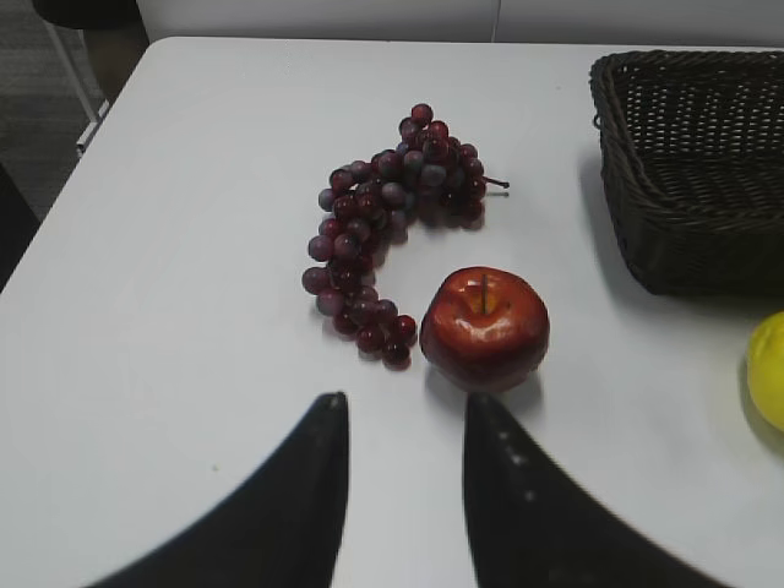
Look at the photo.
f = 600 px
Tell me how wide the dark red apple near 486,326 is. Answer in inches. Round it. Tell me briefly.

That'd be about 3 inches.

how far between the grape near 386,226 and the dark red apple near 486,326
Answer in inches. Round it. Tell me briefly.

About 6 inches, straight-line.

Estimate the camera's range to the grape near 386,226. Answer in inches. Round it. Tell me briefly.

Depth: 18 inches.

